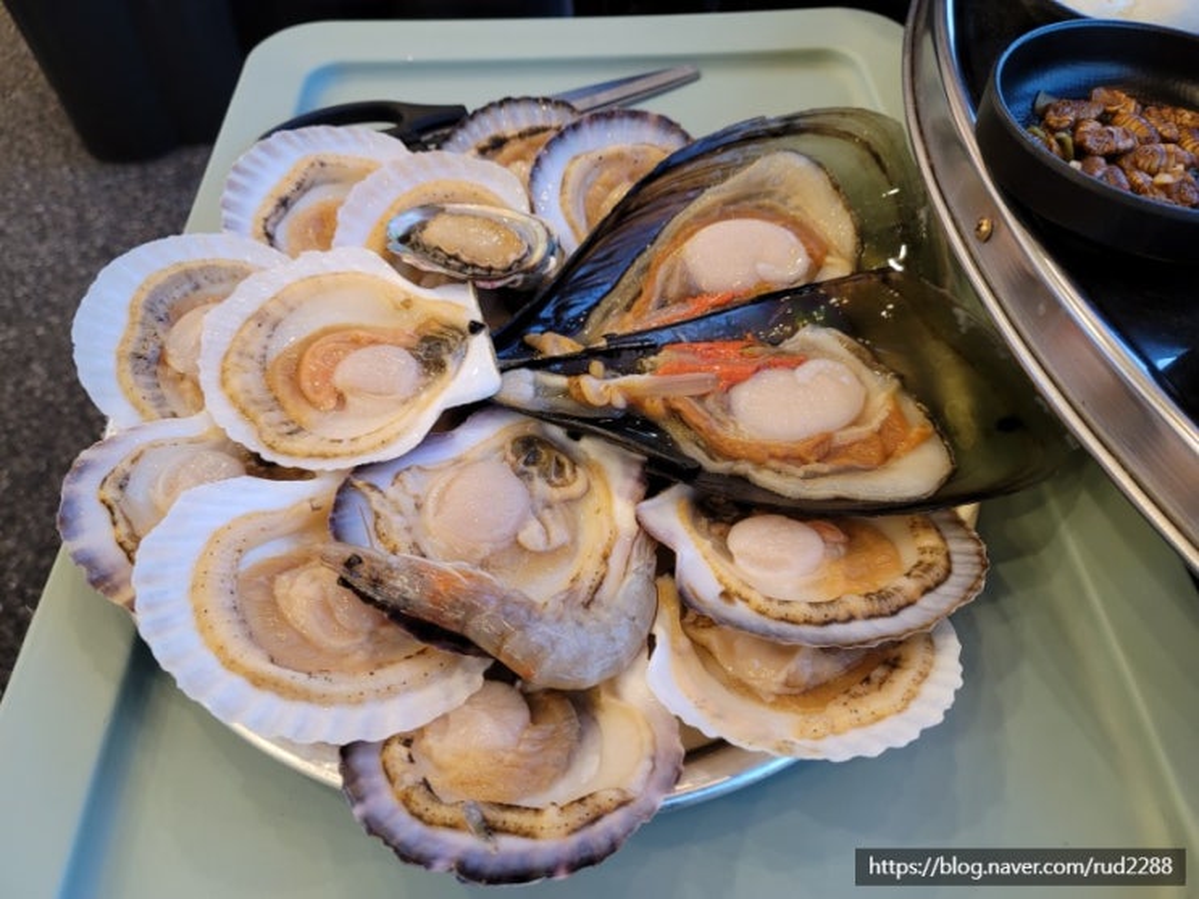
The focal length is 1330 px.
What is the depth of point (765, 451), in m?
0.445
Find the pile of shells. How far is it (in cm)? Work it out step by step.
Position in the image: (552, 462)
Endpoints: (68, 486), (1052, 438)
Size in the image = √((1052 - 68)² + (486 - 438)²) = 985 px
True size ≈ 32.6 cm
Depth = focal length × true size / size in the image = 1330 × 32.6 / 985 = 44.0 cm
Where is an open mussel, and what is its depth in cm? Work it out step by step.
Position in the image: (810, 397)
Endpoints: (501, 388), (1057, 422)
Size in the image = √((1057 - 501)² + (422 - 388)²) = 557 px
True size ≈ 19.0 cm
Depth = focal length × true size / size in the image = 1330 × 19.0 / 557 = 45.4 cm
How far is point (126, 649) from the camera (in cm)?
43.2
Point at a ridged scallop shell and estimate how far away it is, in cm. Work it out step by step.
Position in the image: (281, 620)
Endpoints: (155, 530), (420, 723)
Size in the image = √((420 - 155)² + (723 - 530)²) = 328 px
True size ≈ 10.0 cm
Depth = focal length × true size / size in the image = 1330 × 10.0 / 328 = 40.5 cm
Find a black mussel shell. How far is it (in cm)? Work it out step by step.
Position in the image: (901, 342)
Endpoints: (509, 367), (1041, 401)
Size in the image = √((1041 - 509)² + (401 - 367)²) = 533 px
True size ≈ 18.3 cm
Depth = focal length × true size / size in the image = 1330 × 18.3 / 533 = 45.7 cm
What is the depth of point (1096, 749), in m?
0.435
